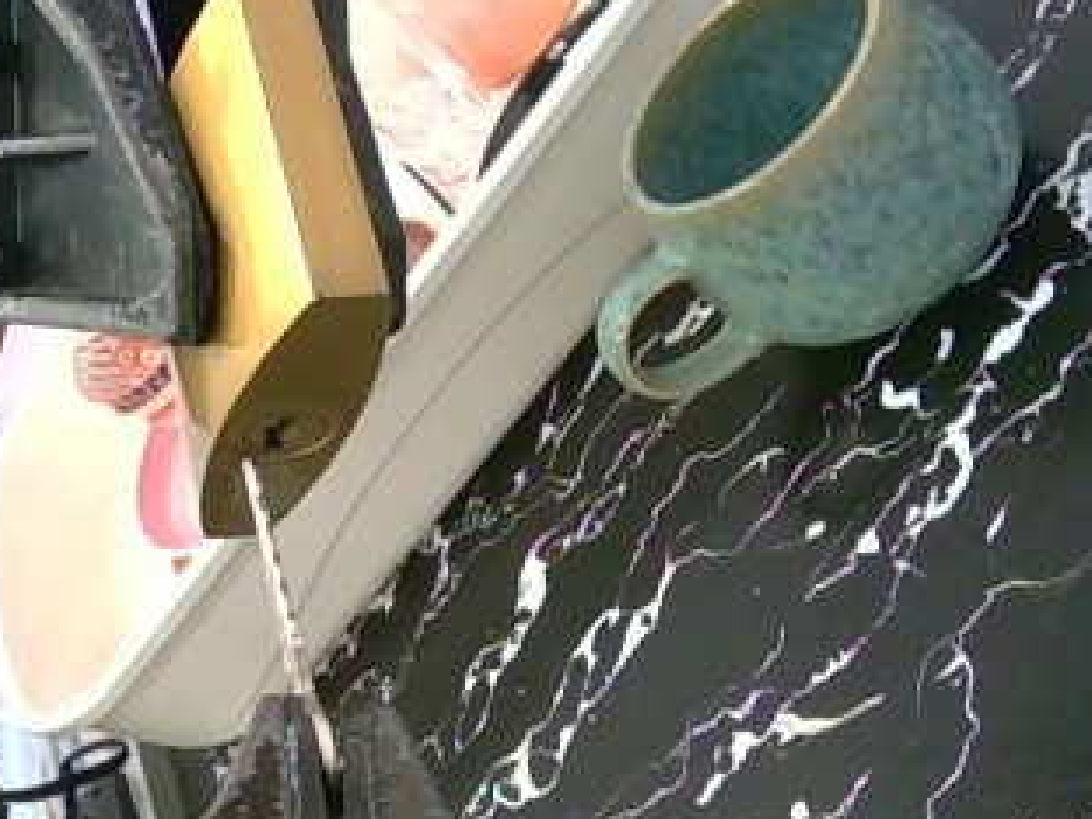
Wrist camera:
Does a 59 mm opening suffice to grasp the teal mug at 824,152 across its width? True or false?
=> False.
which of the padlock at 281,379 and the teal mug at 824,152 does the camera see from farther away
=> The teal mug sits farther back.
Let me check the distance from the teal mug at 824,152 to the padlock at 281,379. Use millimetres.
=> I get 279 mm.
